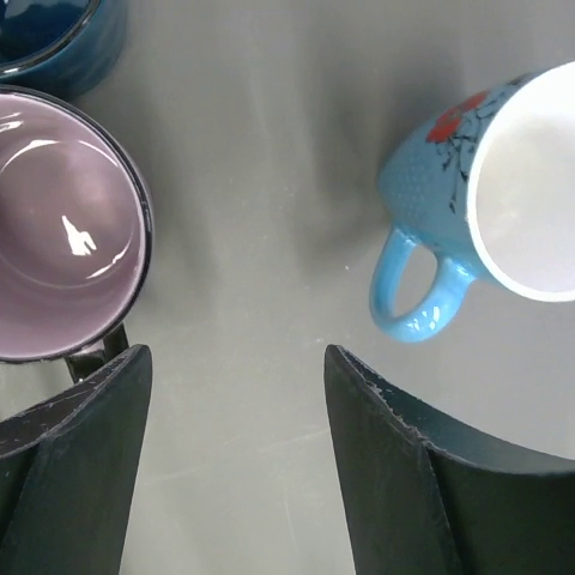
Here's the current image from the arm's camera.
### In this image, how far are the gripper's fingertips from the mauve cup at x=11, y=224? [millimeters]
~146 millimeters

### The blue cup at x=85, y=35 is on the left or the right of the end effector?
left

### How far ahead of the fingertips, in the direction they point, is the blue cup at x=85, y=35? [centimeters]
~7.9 centimeters

